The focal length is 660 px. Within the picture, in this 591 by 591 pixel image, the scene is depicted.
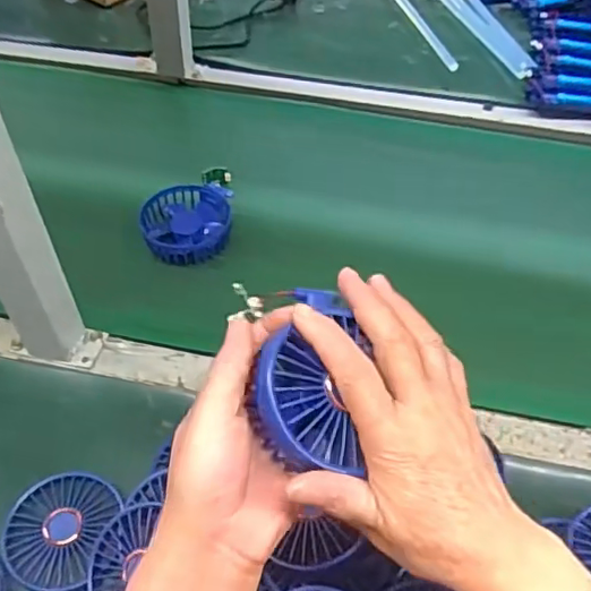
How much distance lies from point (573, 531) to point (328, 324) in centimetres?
24.7

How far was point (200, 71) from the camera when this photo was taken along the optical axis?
0.838 meters

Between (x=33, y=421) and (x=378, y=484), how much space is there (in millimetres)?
318

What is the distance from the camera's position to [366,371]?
32.7cm

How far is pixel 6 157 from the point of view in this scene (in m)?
0.429

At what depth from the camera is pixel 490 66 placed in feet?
2.780

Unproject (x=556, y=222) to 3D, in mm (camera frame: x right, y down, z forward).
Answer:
(290, -80, 749)

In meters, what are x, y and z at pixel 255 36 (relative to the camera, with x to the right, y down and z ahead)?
(-0.054, -0.344, 0.901)

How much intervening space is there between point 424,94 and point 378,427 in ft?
1.996

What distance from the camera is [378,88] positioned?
2.768 ft

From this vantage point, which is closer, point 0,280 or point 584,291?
point 0,280

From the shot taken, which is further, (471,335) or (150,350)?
(471,335)

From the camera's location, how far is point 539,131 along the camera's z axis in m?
0.774

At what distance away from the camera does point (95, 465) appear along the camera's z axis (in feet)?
1.786

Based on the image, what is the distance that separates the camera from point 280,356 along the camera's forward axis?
336 millimetres

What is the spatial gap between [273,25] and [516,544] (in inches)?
30.75

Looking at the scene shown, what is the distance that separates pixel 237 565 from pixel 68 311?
0.304m

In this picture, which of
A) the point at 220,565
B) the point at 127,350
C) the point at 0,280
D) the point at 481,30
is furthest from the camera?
the point at 481,30

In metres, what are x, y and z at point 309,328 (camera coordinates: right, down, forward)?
(0.007, 0.017, 0.333)

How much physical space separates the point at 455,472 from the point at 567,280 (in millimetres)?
492

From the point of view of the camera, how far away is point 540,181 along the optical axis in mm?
752

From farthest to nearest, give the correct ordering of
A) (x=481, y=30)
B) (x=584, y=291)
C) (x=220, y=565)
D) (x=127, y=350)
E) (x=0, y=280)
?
(x=481, y=30) → (x=584, y=291) → (x=127, y=350) → (x=0, y=280) → (x=220, y=565)

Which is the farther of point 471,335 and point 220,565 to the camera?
point 471,335
